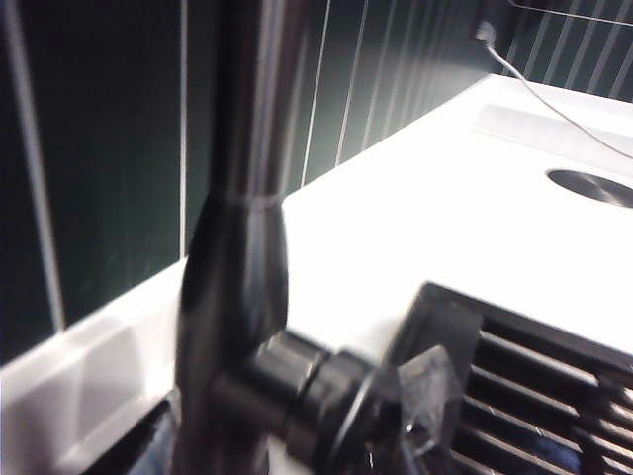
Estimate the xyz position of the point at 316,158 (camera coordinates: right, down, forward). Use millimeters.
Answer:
(-8, -70, 394)

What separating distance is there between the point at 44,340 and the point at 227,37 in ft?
0.482

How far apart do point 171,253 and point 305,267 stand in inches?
5.90

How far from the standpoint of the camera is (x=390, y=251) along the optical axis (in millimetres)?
435

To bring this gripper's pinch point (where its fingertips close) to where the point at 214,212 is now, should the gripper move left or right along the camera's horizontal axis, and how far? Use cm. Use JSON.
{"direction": "left", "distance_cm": 2.5}

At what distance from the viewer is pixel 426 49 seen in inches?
24.67

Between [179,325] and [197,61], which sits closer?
[179,325]

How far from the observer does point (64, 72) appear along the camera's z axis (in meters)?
0.154

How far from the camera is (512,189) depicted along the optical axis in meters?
0.680

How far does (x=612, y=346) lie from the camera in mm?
355

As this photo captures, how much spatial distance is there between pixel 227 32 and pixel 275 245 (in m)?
0.063

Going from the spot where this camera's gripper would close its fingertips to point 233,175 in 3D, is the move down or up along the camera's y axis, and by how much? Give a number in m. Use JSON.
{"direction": "up", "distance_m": 0.057}

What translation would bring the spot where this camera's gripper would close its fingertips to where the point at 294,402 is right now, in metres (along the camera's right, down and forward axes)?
(-0.001, 0.015, 0.051)

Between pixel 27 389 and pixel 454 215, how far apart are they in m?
0.473

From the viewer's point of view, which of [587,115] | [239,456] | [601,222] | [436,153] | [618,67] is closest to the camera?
[239,456]

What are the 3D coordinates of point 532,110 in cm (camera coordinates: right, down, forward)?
(57.3, -35.4, 124.7)

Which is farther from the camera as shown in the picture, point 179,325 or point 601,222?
point 601,222

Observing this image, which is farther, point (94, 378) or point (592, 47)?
point (592, 47)

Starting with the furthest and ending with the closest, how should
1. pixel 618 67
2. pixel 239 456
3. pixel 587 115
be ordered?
1. pixel 618 67
2. pixel 587 115
3. pixel 239 456

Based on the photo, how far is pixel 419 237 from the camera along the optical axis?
474mm

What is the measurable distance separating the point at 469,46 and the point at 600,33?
3.110 ft

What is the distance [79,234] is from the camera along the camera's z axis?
18.5 cm

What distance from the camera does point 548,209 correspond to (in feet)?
2.054

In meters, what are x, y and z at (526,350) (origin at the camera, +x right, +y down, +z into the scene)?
(0.153, 0.085, 0.342)

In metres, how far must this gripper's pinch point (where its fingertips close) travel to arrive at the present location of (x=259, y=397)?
0.060

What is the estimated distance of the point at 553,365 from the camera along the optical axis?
334 mm

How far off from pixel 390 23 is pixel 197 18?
0.986ft
